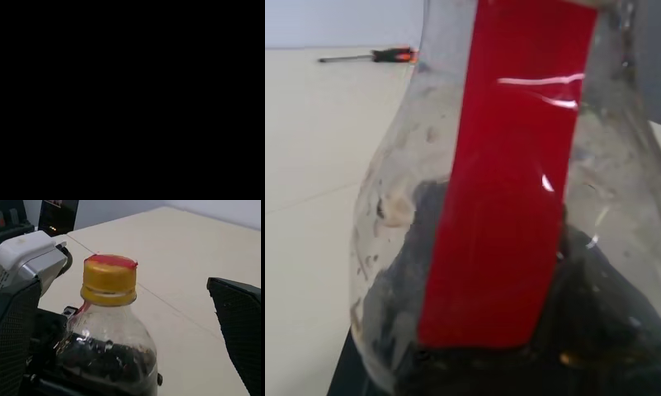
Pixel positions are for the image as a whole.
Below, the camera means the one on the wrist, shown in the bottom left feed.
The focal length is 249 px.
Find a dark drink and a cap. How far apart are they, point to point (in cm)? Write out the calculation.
Dark drink: pixel (113, 358), depth ≈ 12.9 cm
Cap: pixel (109, 278), depth ≈ 11.9 cm
Gap in the image plane ≈ 4.2 cm
Depth gap = 12.9 - 11.9 = 1.0 cm
Straight-line distance = √(gap in the image plane² + depth gap²) = √(4.2² + 1.0²) = 4.3 cm
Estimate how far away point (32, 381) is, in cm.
14.1
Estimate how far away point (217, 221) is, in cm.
69.7
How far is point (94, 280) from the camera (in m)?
0.122
